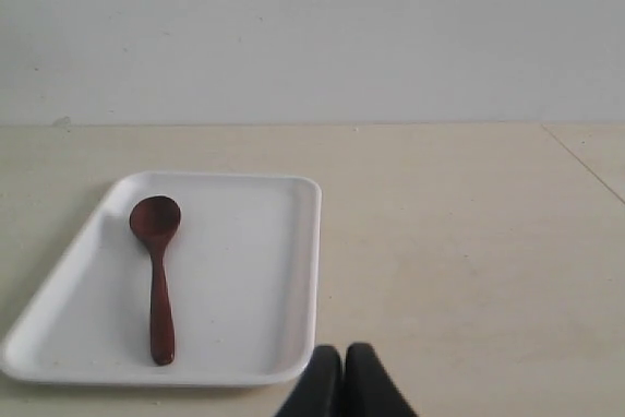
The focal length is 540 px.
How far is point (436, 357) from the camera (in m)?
0.362
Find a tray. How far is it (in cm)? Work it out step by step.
Location: (252, 273)
Edge pixels: (48, 276), (316, 285)
Apparent span = √((316 - 48)² + (285 - 276)²) = 268 px
Real span ≈ 19.7 cm
Distance = focal length × real span / apparent span = 540 × 19.7 / 268 = 39.7 cm
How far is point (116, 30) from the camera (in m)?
0.580
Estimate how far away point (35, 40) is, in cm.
57.7
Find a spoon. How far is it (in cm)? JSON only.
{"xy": [157, 273], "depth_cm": 41.4}
